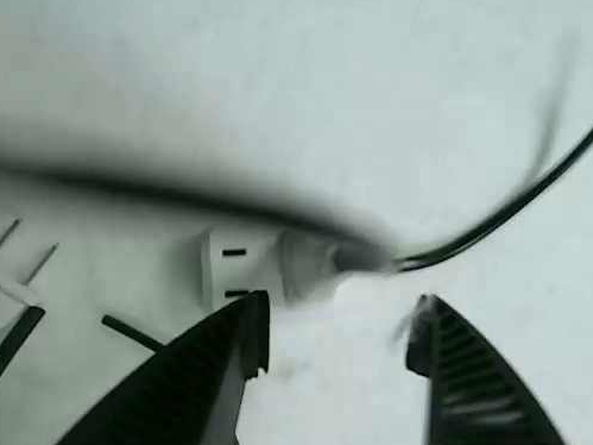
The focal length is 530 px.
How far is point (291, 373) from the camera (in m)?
0.176
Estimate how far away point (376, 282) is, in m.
0.183
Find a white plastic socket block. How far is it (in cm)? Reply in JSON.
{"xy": [241, 257], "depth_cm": 16.2}
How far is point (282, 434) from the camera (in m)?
0.174
